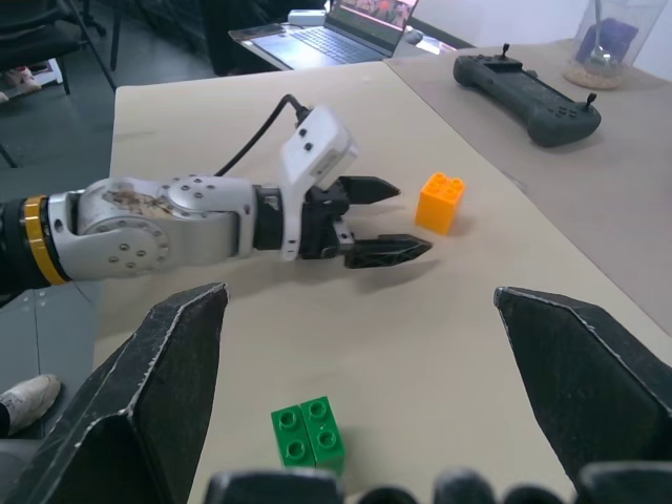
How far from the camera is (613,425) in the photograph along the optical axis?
64mm

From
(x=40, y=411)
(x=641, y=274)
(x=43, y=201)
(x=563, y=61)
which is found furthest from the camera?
(x=40, y=411)

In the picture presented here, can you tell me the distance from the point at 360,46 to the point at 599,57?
64.4cm

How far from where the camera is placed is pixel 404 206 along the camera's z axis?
390 millimetres

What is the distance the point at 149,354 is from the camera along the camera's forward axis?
0.215 feet

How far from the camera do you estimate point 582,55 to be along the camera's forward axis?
604mm

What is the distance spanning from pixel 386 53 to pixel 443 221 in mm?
848

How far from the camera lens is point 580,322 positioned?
0.073 metres

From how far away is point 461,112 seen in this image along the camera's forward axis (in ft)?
1.764

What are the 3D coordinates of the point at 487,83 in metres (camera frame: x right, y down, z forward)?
(0.208, -0.227, 0.552)

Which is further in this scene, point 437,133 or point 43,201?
point 437,133

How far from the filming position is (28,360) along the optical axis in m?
1.016

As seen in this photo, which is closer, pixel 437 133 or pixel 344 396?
pixel 344 396

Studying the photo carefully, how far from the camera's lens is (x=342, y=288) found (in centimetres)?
32.1

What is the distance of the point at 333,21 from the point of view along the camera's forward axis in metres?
1.148

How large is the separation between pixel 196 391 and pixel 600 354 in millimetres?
70

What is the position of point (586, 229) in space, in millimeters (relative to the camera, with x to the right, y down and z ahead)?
(230, -22, 374)

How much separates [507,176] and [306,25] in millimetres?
1003

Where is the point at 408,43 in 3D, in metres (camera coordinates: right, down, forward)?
(0.212, -0.577, 1.136)

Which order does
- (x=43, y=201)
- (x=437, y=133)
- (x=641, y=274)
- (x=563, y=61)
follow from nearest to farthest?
(x=43, y=201) → (x=641, y=274) → (x=437, y=133) → (x=563, y=61)

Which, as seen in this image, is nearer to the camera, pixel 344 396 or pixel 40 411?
pixel 344 396

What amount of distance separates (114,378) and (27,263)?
9.39 inches

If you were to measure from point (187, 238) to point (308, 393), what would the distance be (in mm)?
126
